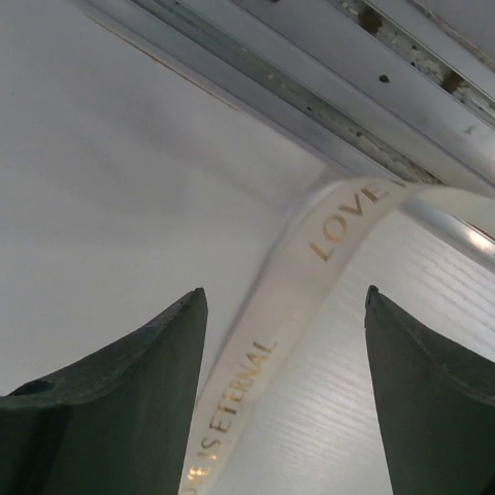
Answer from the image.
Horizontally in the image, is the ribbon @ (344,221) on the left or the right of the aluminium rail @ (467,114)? left
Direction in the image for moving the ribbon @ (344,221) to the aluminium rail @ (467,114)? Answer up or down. up
